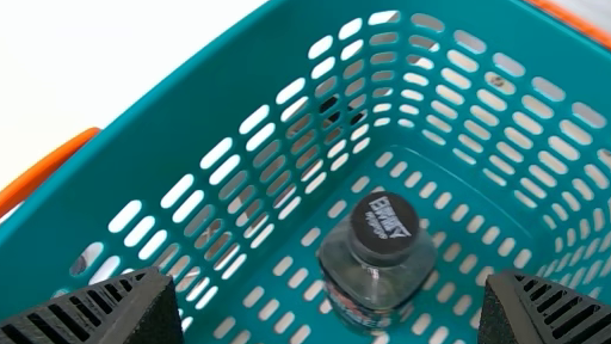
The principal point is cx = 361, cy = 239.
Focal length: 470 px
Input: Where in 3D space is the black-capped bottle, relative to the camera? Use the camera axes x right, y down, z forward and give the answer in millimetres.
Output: [8, 9, 247]
